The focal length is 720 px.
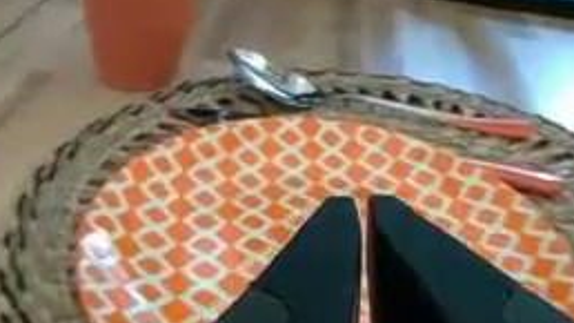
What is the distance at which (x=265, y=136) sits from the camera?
35.8 cm

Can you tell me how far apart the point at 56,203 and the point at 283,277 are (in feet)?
0.89

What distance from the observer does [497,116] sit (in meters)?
0.46

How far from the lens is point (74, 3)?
0.56 metres

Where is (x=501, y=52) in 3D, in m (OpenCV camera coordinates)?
(0.176, -0.090, 0.584)

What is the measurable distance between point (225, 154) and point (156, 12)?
0.416 feet

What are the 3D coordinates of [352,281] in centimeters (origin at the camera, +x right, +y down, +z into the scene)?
(0.7, 1.2, 7.7)

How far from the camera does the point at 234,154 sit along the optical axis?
1.123 feet

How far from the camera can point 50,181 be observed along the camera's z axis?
34.6cm

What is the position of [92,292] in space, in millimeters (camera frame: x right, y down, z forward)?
(-69, 46, 259)

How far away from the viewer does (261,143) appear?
35.2cm

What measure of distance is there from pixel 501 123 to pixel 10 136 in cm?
29.1

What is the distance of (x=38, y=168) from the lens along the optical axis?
35.7 centimetres

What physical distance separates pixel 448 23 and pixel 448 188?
322mm

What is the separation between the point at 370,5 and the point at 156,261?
428mm

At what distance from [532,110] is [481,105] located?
4.5cm

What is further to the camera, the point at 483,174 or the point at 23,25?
the point at 23,25

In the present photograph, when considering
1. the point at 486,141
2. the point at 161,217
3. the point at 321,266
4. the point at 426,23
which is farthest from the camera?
the point at 426,23

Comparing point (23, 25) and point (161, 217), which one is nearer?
point (161, 217)

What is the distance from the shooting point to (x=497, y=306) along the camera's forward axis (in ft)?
0.23

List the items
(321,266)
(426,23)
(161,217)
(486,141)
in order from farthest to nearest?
(426,23) > (486,141) > (161,217) > (321,266)

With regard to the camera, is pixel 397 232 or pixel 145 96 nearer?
pixel 397 232

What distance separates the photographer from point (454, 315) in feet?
0.23
